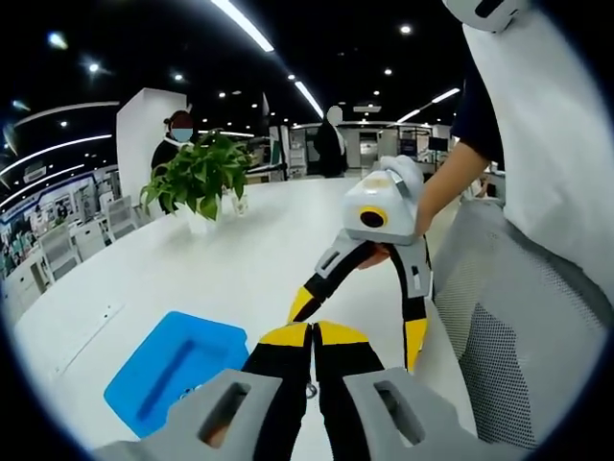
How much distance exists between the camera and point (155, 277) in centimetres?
37.6

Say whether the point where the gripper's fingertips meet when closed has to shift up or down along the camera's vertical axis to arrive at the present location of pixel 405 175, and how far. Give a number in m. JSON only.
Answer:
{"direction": "up", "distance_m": 0.110}

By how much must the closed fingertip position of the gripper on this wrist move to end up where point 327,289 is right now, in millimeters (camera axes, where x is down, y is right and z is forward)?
(6, 15, 104)

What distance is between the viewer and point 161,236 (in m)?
0.65

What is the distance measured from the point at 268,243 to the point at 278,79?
13.539 feet

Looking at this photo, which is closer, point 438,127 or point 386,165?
point 386,165

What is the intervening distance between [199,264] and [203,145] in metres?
0.40

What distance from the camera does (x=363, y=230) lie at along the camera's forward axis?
19.9cm

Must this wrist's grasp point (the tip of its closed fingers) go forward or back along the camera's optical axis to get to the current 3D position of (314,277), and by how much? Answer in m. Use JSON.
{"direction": "forward", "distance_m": 0.112}

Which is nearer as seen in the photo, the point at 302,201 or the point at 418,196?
the point at 418,196

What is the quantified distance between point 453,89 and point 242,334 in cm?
554.4

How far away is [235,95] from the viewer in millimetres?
3458

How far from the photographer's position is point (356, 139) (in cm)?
473.4

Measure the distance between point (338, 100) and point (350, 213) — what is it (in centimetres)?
547.0

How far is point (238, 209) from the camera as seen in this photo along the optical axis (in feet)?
2.51

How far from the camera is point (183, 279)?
0.37 m

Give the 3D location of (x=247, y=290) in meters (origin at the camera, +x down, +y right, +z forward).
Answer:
(0.105, -0.111, 0.337)

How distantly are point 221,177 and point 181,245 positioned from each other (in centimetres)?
25.2

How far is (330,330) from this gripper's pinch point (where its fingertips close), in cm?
2.3

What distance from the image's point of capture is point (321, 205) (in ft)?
2.80

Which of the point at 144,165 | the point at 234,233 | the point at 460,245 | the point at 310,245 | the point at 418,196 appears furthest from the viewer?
the point at 144,165

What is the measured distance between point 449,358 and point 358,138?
533.2cm

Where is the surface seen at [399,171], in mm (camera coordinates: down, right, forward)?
(-57, 84, 172)

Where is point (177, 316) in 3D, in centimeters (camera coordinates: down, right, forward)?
(10.9, -17.1, 20.1)

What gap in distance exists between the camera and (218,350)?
20.4cm

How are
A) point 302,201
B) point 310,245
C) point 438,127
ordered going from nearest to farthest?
point 310,245 → point 302,201 → point 438,127
